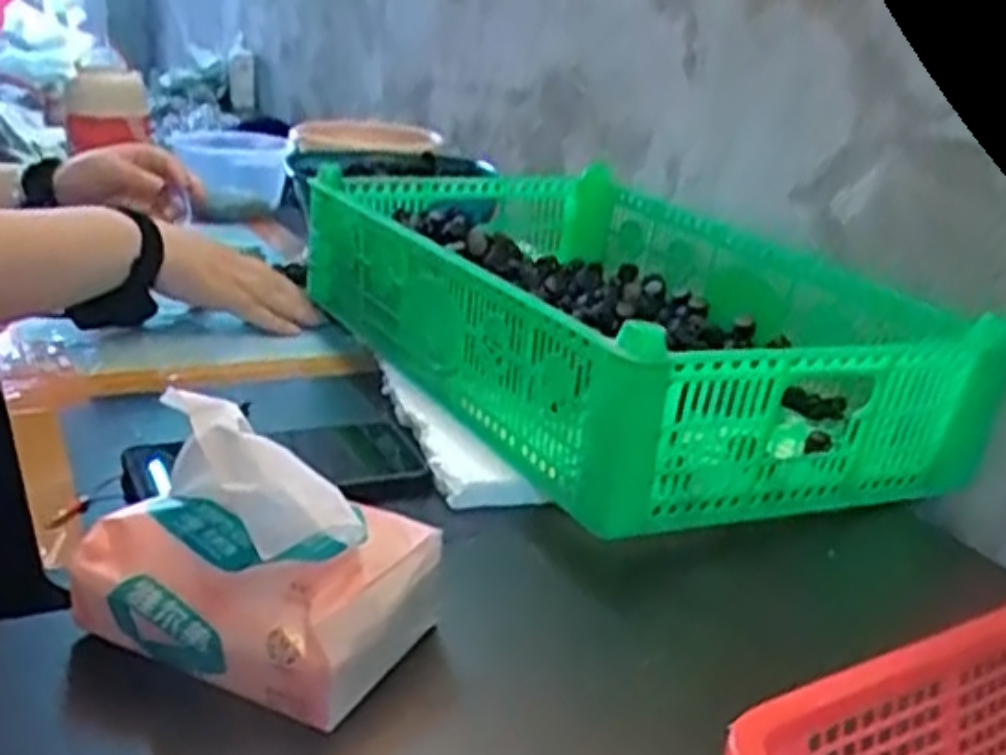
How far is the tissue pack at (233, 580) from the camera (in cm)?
46.8
